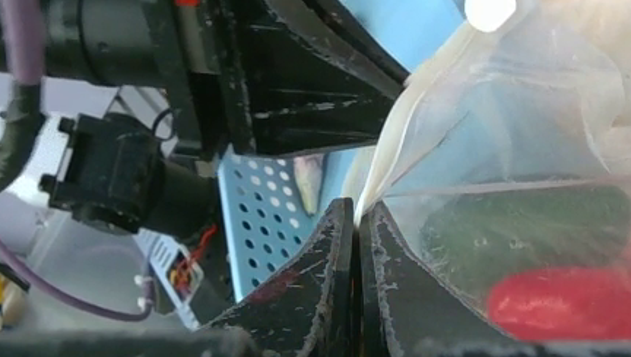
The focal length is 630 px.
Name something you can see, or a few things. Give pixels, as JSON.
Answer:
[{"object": "zip-top bag", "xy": [545, 81]}]

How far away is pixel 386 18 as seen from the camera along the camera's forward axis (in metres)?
0.511

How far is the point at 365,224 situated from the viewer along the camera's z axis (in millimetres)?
125

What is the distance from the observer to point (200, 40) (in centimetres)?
21.7

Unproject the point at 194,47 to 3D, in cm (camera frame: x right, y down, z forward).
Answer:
(-4.1, -4.5, 22.0)

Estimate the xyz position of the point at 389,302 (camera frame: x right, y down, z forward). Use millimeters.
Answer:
(10, 17, 87)

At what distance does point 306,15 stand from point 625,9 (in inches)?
9.34

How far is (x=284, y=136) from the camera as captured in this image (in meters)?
0.265

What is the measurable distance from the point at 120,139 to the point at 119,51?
0.284 m

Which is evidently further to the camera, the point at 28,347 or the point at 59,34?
the point at 59,34

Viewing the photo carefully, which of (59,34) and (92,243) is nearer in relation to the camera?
(59,34)

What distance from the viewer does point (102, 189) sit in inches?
19.45

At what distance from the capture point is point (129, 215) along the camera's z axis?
517mm

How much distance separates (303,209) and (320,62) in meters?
0.260

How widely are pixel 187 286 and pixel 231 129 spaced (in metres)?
0.366

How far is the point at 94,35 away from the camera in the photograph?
0.233 meters

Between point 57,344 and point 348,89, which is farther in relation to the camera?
point 348,89

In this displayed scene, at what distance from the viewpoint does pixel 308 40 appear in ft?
0.741
